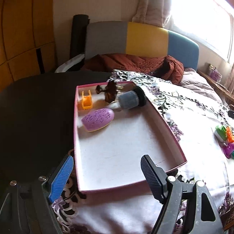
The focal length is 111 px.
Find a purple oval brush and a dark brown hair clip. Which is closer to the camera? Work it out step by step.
Purple oval brush: pixel (98, 119), depth: about 21.9 cm
Dark brown hair clip: pixel (110, 92), depth: about 26.9 cm
Compare the depths: 21.9 < 26.9
Closer to the camera: purple oval brush
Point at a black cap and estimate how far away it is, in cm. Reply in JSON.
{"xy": [140, 96], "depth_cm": 25.0}
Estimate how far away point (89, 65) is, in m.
0.734
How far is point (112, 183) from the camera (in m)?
0.158
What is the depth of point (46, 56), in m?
0.888
